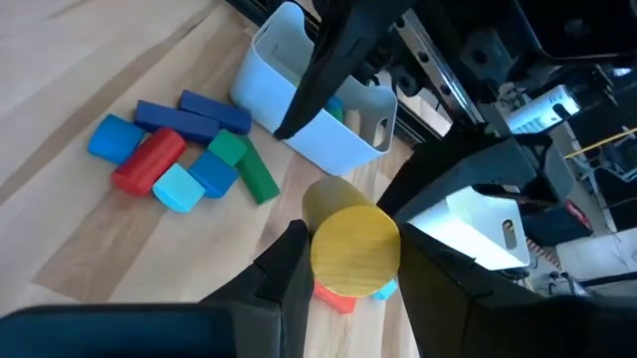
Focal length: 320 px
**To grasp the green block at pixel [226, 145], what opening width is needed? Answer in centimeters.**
3.1

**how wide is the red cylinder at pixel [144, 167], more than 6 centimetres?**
No

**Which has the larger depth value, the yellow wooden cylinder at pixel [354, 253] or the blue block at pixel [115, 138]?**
blue block

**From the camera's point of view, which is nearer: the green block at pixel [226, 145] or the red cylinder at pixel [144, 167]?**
red cylinder

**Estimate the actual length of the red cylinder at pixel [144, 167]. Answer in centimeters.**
6.4

